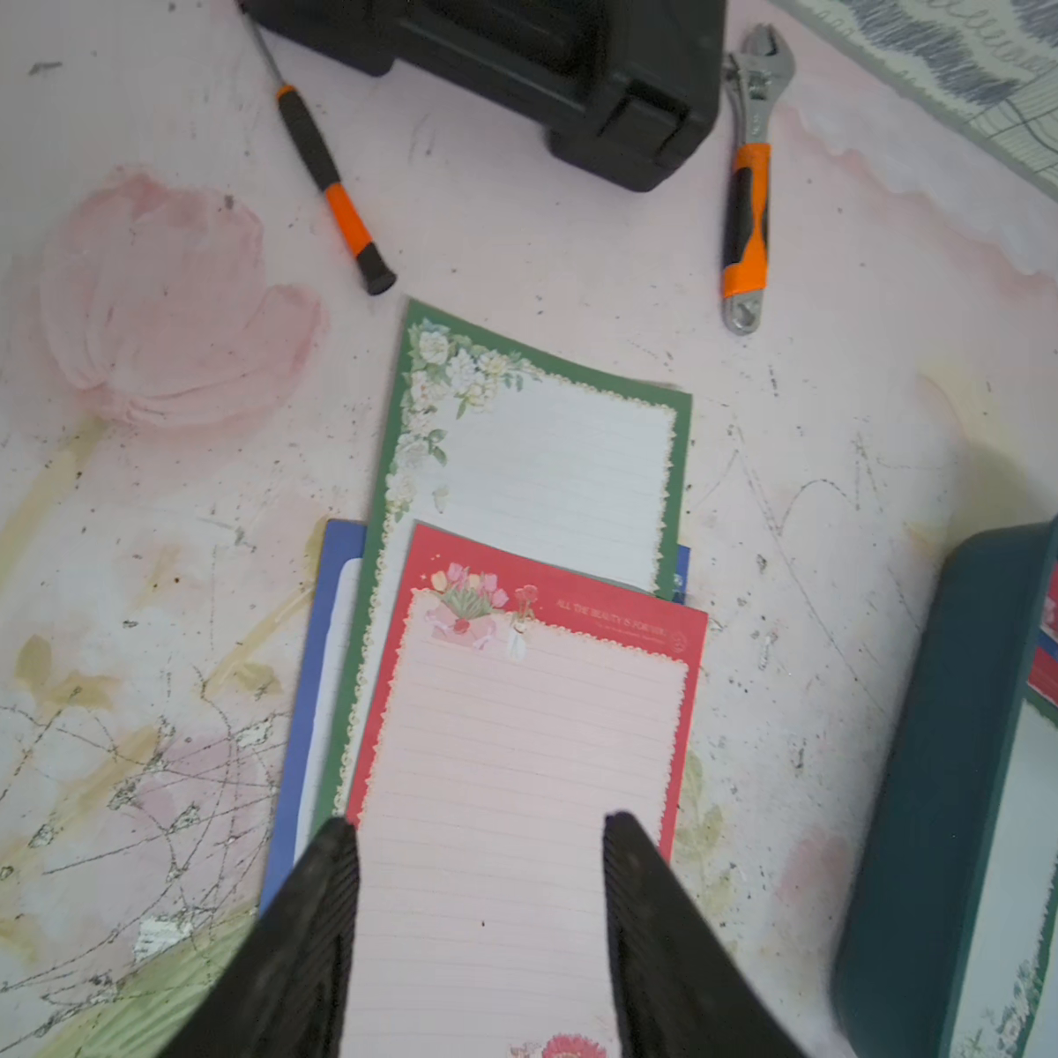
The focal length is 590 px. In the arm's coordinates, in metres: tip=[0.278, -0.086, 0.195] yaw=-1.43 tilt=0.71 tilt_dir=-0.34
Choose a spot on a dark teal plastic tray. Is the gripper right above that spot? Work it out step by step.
Dark teal plastic tray: pixel (924, 857)
Spot straight below the gripper: (329, 697)
Error right in the picture ≈ 0.314 m
Error up in the picture ≈ -0.090 m
Picture right, in the arm's axes = (cos(yaw), sin(yaw)) = (cos(-1.43), sin(-1.43)) = (0.140, -0.990)
Picture up, in the arm's axes = (-sin(yaw), cos(yaw)) = (0.990, 0.140)
Move = error right × picture right + error up × picture up = 0.314 × (0.140, -0.990) + (-0.090) × (0.990, 0.140) = (-0.045, -0.323) m
Goal = tip + move = (0.278, -0.086) + (-0.045, -0.323) = (0.233, -0.409) m
Length of the move = √((-0.045)² + (-0.323)²) = 0.326 m
Lined up (within 0.02 m)? 0.326 ≥ 0.02, so no
